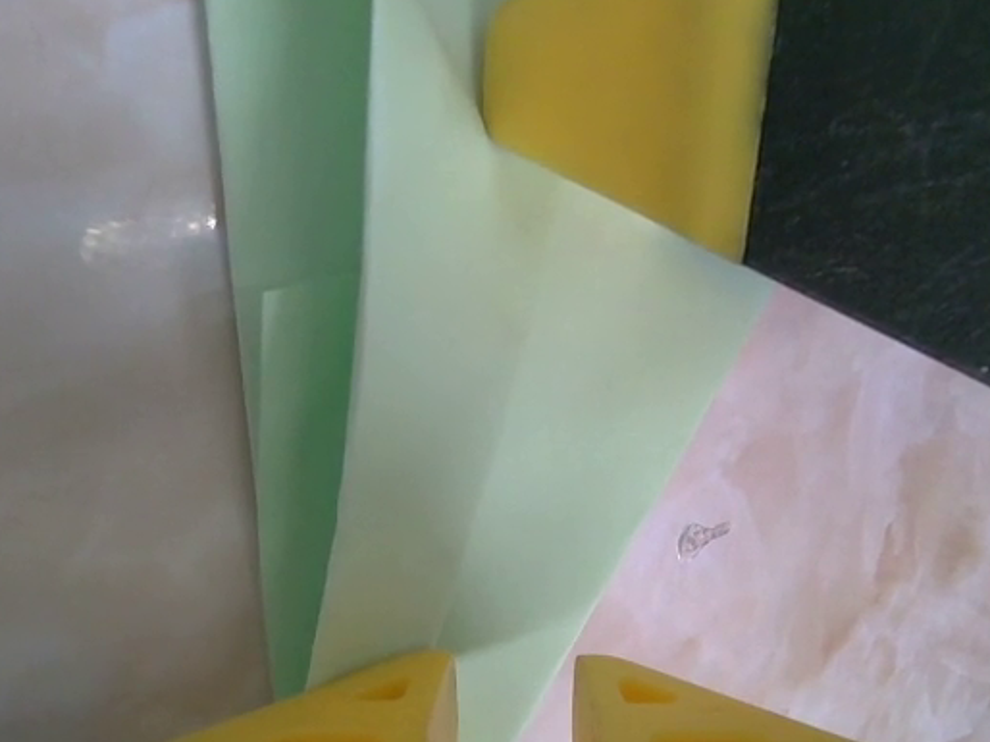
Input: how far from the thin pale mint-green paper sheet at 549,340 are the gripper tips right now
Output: 4.5 cm in a straight line.
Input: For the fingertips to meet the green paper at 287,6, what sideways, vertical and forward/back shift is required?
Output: It's 2.3 cm to the left, 7.5 cm up and 1.6 cm forward.
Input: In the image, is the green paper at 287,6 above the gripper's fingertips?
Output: Yes.
